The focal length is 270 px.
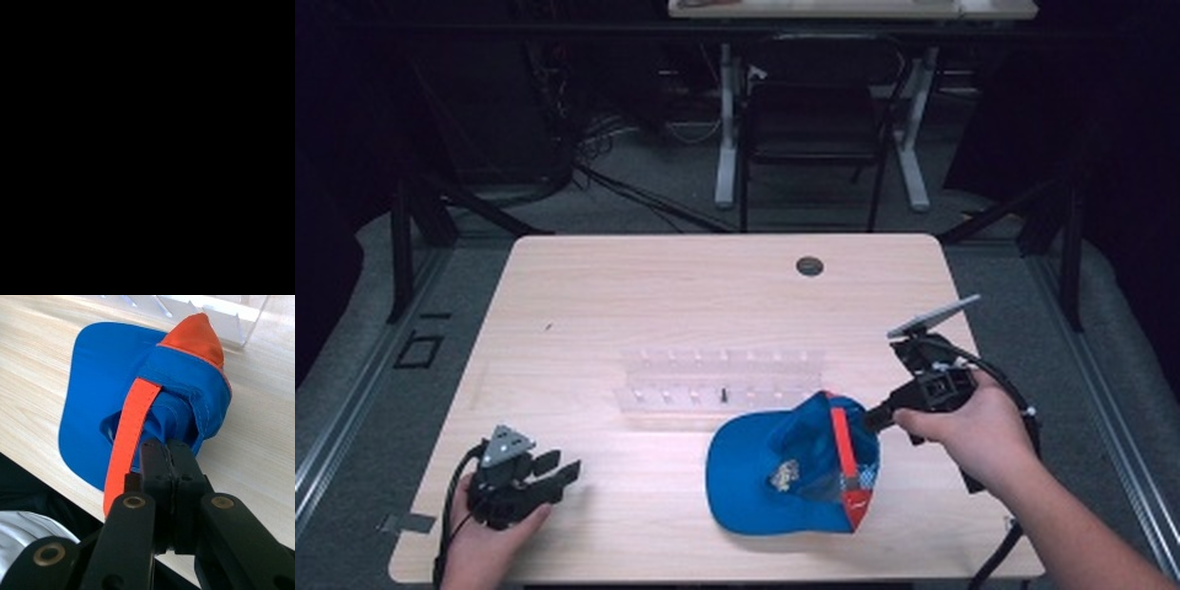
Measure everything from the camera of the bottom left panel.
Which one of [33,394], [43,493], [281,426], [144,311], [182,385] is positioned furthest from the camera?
[43,493]

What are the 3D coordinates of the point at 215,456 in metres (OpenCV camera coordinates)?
(0.063, 0.013, 0.251)

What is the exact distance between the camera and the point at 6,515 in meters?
0.391

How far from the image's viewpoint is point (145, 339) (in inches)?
10.14

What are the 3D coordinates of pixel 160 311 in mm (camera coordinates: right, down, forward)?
(13, -132, 268)

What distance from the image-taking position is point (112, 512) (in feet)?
0.226

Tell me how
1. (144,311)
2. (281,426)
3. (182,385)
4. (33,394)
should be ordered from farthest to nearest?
1. (33,394)
2. (144,311)
3. (281,426)
4. (182,385)

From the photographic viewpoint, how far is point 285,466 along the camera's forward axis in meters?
0.229

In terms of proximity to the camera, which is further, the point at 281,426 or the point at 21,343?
the point at 21,343

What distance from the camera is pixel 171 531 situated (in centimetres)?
8.5

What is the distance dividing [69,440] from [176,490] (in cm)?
23.3

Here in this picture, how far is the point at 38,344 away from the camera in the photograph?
338 mm

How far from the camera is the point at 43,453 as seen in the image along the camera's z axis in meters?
0.327

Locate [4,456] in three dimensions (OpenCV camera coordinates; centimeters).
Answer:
(-24.6, 2.4, 44.7)

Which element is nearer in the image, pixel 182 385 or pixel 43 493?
pixel 182 385

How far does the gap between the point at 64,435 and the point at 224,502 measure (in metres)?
0.252

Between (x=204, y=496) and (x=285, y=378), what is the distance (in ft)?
0.633

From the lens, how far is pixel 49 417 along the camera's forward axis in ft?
1.064

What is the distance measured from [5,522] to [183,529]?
0.382 meters

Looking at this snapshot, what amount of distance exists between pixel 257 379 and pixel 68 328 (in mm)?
226

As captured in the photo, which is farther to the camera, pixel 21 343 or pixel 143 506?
pixel 21 343

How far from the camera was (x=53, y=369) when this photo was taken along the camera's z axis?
0.330 m

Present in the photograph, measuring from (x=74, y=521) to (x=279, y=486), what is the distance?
292mm
